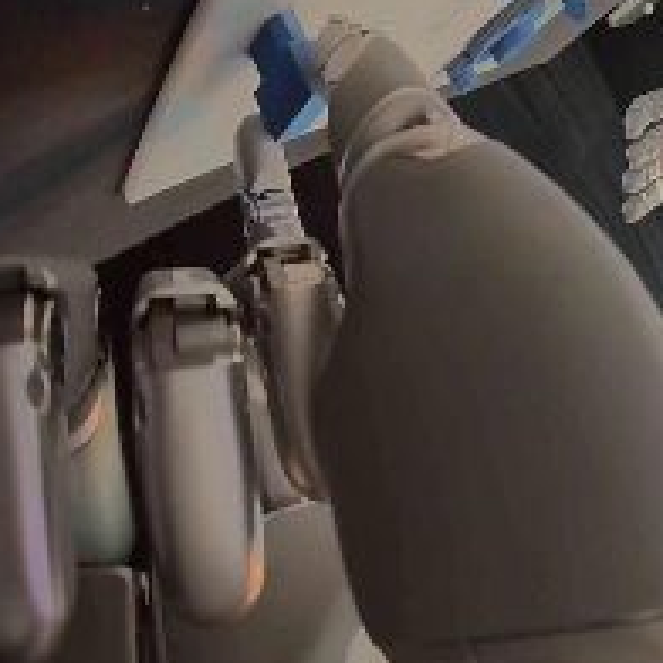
Q: I'd like the distance from the camera to the spot at pixel 180,35. In inches, please. Reply in plain English.
A: The depth of the spot at pixel 180,35 is 4.6 inches.
Q: What depth does the camera see the spot at pixel 471,52 at, in inches? Reply in plain English.
A: Along the camera's viewing axis, the spot at pixel 471,52 is 9.7 inches out.
Q: Find the difference in distance from the camera, the spot at pixel 28,238 versus the spot at pixel 99,32. In inches, please. Reply in plain English.
A: Relative to the spot at pixel 99,32, the spot at pixel 28,238 is further back by 2.9 inches.
